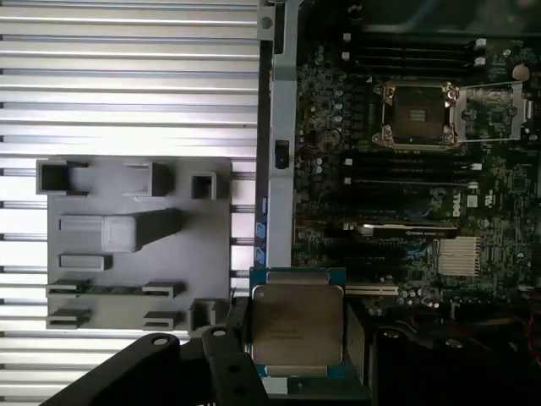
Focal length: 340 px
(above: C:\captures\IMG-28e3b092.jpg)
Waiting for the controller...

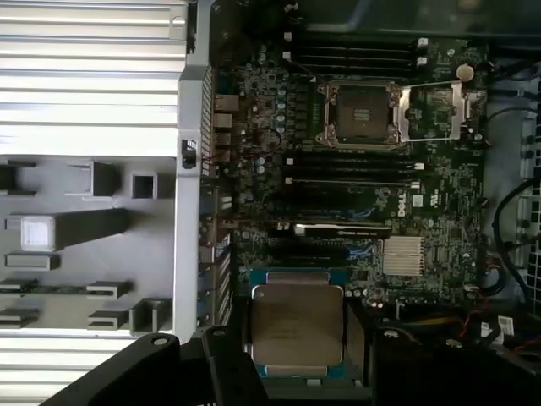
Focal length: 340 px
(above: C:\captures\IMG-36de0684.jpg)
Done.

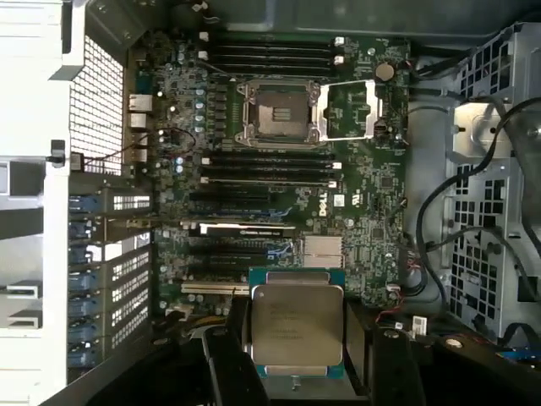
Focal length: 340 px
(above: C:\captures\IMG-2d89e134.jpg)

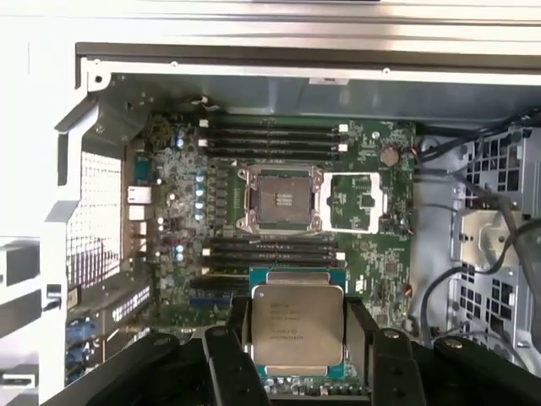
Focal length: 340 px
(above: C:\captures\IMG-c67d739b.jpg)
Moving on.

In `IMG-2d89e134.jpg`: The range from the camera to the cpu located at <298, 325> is 15.6 centimeters.
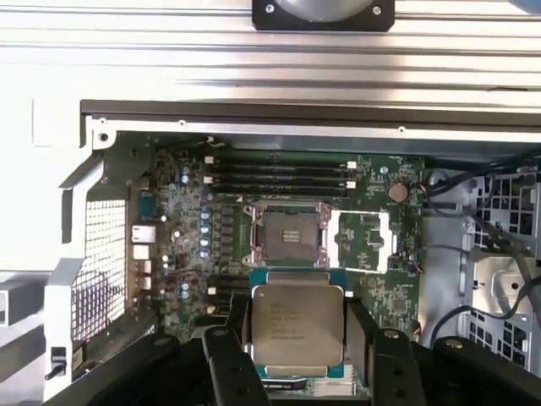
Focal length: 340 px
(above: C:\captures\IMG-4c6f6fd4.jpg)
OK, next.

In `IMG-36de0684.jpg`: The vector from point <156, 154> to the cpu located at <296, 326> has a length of 30.8 centimeters.
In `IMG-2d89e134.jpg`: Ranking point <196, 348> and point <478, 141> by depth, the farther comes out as point <478, 141>.
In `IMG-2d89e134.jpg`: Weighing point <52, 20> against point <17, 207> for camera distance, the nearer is point <52, 20>.
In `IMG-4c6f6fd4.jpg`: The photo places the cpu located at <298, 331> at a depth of 15.6 centimeters.
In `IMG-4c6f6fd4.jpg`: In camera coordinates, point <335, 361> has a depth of 15.7 centimeters.
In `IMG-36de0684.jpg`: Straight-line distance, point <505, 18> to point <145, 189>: 42.5 centimeters.
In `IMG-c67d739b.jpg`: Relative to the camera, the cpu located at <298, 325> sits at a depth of 15.4 centimeters.
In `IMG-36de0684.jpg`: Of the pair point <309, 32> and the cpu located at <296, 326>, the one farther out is point <309, 32>.
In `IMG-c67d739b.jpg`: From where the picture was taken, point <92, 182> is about 27.6 centimeters away.
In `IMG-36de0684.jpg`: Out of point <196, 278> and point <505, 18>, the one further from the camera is point <505, 18>.
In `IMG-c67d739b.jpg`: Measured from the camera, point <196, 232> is 36.9 centimeters away.
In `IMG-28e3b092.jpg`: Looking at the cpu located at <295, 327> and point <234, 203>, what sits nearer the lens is the cpu located at <295, 327>.
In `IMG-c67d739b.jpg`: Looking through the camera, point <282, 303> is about 15.5 centimeters away.
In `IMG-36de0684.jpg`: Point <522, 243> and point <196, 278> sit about 35.8 centimeters from each other.
